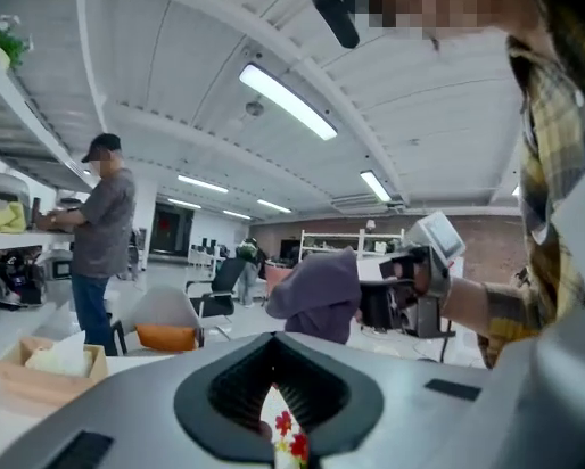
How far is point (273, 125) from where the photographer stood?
233.8 centimetres

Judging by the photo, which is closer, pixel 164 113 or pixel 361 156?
pixel 164 113

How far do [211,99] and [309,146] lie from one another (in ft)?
5.389

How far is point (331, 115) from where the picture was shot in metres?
2.035

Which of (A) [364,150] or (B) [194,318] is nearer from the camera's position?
(B) [194,318]

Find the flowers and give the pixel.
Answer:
[291,465]

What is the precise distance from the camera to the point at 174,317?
832 millimetres

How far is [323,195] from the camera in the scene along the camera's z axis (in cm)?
460.7

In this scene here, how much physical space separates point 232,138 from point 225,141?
0.145 metres

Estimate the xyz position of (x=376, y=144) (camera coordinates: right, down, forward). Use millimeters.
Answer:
(1210, -1296, 2266)

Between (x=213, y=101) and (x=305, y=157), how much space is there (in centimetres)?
180.6

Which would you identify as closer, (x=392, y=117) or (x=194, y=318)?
(x=194, y=318)

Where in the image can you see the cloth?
(321,294)

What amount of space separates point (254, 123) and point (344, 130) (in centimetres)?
129.1

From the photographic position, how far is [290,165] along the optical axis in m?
3.468

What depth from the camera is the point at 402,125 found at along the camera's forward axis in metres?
1.936

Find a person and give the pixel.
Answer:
(104,243)

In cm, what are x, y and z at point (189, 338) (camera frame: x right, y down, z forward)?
(-57.2, 58.8, 75.9)

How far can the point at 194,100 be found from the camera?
5.818ft

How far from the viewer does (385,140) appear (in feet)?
7.561
